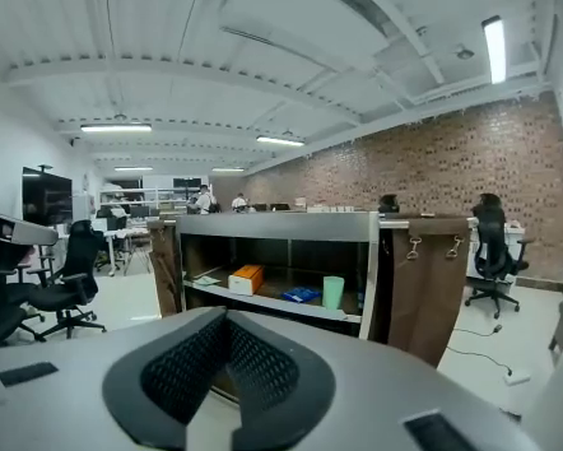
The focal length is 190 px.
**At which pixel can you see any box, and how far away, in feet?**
(246, 279), 2 feet

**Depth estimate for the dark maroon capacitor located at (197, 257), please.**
not in this picture

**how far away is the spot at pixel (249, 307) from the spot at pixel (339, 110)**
13 feet

